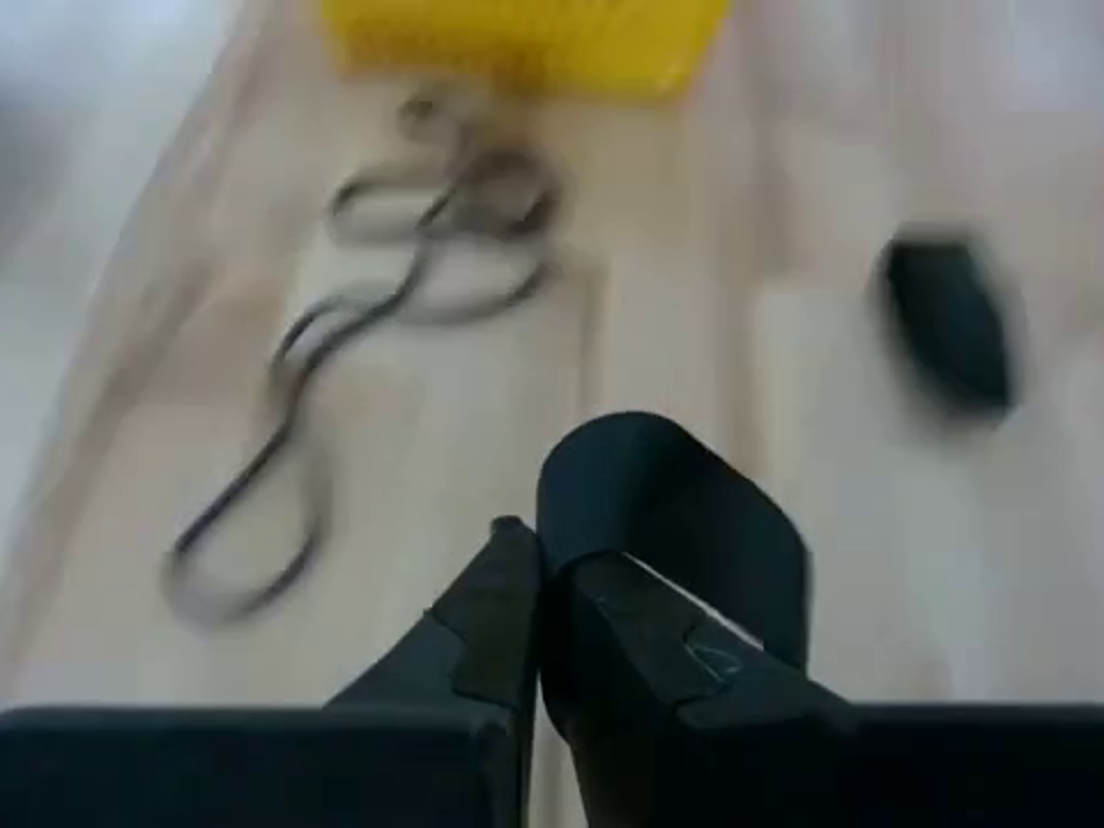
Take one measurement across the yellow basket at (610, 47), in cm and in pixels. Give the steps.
Physical size ≈ 12.2 cm
Edge pixels: (339, 48), (704, 48)
Size in the image = 704 - 339 = 365 px
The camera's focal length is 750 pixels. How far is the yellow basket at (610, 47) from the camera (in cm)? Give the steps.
Depth = focal length * physical size / size in the image = 750 * 12.2 / 365 = 25.1 cm
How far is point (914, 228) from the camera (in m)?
0.23
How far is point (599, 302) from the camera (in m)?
0.21
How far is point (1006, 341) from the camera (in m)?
0.18
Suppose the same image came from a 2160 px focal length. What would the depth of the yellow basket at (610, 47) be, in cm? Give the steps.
Depth = focal length * physical size / size in the image = 2160 * 12.2 / 365 = 72.2 cm
